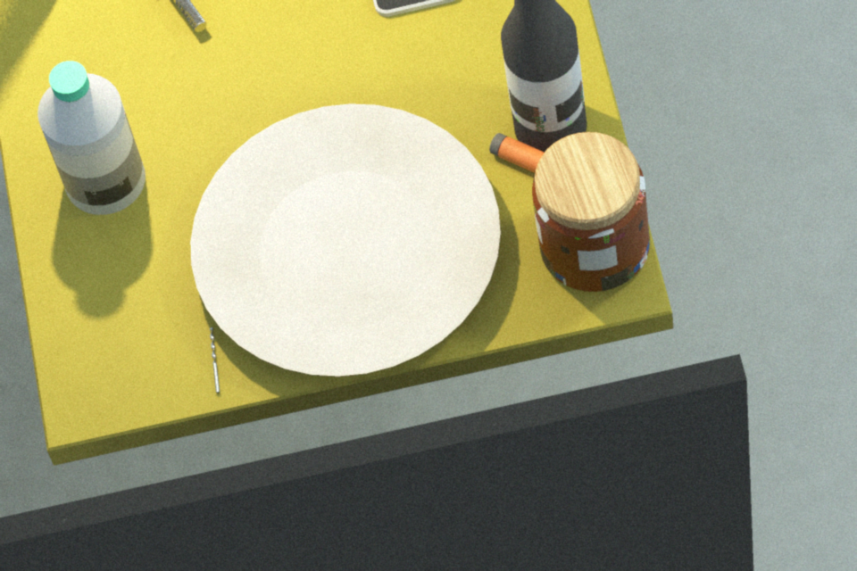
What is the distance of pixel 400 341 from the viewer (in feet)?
8.679

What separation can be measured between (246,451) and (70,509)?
106.5 centimetres

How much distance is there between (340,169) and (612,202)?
10.72 inches

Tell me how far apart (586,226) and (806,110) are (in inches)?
36.61

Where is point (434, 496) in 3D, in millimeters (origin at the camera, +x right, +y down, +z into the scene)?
(4, 147, 2326)

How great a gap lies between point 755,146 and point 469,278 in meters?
0.843

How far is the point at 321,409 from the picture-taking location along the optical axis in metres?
3.343

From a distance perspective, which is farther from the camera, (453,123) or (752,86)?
(752,86)

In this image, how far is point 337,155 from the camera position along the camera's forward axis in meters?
2.741

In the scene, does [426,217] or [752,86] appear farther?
[752,86]

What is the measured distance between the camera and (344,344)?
2.654 meters

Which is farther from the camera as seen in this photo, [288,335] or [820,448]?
[820,448]

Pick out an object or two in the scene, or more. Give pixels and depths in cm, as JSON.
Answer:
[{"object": "bottle", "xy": [90, 140], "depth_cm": 264.9}, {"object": "bolt", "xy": [191, 14], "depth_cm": 280.8}]

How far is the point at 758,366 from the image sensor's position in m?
3.318

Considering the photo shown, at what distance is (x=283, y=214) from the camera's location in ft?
8.939

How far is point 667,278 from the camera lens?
132.89 inches

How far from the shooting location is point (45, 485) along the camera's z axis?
3.334m

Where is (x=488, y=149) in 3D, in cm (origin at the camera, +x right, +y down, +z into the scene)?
(4.9, -11.2, 273.9)
